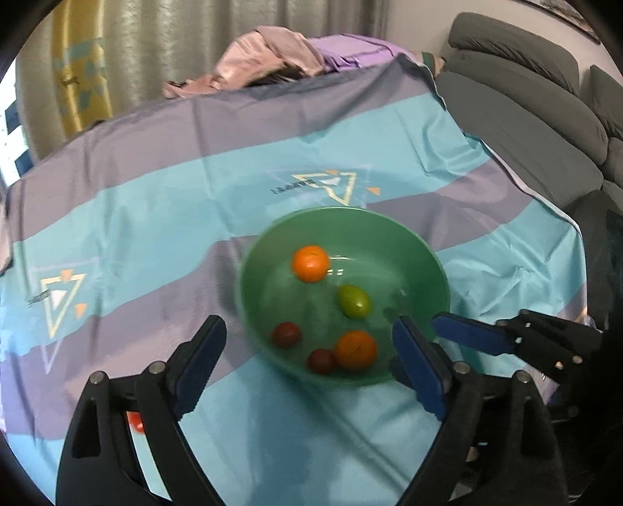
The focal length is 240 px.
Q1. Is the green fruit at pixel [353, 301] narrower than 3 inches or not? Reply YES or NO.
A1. YES.

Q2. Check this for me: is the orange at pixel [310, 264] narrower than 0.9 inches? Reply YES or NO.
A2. NO.

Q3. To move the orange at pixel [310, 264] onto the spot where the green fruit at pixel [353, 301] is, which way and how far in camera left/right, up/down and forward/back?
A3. Right by 1.9 inches, then down by 1.6 inches, then back by 0.8 inches.

